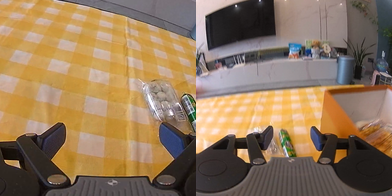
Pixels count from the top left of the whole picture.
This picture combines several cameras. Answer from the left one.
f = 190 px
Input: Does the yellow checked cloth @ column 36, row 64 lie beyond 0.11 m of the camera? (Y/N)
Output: Y.
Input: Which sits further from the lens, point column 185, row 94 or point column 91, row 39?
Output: Point column 91, row 39.
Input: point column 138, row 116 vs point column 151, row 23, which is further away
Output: Point column 151, row 23.
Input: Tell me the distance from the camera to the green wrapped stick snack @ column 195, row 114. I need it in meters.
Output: 0.247 m.
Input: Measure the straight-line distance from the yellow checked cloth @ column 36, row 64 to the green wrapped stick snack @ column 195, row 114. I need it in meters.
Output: 0.241 m.
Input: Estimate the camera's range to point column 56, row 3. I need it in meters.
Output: 0.379 m.
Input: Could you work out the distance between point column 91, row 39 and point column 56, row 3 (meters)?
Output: 0.147 m.
